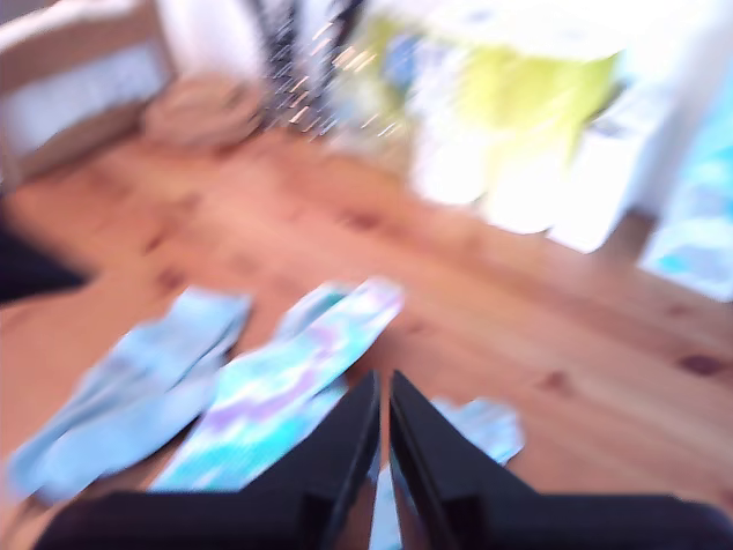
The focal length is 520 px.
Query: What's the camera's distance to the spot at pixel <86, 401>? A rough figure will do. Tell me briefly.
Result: Looks like 45 centimetres.
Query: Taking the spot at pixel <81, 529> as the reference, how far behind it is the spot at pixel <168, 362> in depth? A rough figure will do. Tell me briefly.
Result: 45 centimetres farther.
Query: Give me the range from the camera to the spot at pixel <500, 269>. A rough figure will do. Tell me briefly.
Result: 61 centimetres.
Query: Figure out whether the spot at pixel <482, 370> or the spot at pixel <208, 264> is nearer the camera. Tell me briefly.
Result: the spot at pixel <482, 370>
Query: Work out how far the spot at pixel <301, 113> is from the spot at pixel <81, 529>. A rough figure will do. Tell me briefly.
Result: Close to 85 centimetres.
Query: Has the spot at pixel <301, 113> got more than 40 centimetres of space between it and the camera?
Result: Yes
